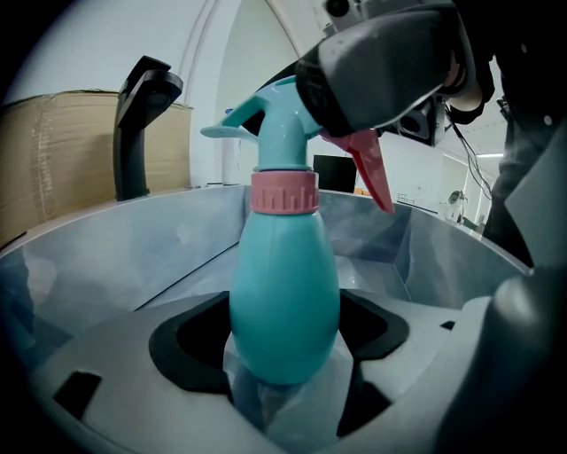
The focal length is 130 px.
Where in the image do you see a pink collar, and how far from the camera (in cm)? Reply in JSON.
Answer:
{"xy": [283, 192], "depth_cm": 6.7}

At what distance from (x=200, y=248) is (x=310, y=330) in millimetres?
226

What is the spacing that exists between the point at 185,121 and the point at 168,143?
7.7cm

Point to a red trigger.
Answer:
[372,169]

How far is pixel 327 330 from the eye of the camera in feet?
0.249

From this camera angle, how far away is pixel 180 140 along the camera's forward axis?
24.5 centimetres

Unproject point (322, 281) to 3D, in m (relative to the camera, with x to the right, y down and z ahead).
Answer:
(0.023, 0.033, 0.073)

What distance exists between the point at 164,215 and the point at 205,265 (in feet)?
0.410

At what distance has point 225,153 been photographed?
0.262 m

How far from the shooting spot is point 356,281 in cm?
20.4

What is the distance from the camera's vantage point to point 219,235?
26.0 centimetres

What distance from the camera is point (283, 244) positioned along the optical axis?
2.69 inches

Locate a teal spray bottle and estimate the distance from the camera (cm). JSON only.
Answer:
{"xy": [283, 301], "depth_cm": 6.7}

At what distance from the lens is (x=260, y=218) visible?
0.240 feet

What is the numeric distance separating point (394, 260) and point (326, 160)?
115.7cm

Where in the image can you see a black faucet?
[141,124]

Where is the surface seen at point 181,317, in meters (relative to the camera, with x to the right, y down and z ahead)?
(-0.054, 0.049, 0.052)

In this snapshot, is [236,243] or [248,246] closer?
[248,246]

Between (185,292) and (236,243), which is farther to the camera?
(236,243)

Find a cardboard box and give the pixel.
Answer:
[53,151]

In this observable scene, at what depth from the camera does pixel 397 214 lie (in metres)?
0.208

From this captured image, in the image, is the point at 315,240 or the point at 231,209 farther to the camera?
the point at 231,209
